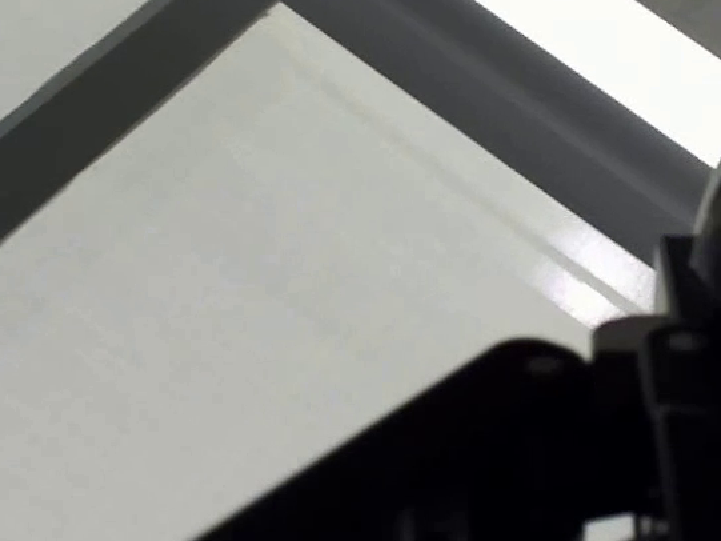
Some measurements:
distance camera to the spot at pixel (648, 372) (centimetres) = 12
distance from camera to the spot at pixel (33, 167) (centimetres) = 56
the spot at pixel (439, 312) depth (centimetres) = 57
the spot at pixel (195, 477) depth from viewpoint (centimetres) = 52
estimated depth of the spot at pixel (336, 15) (centimetres) = 63
Euclidean the spot at pixel (48, 95)–the spot at pixel (33, 167) (centimetres) = 5
range the spot at pixel (439, 312) to the spot at pixel (647, 73) (centimetres) = 21
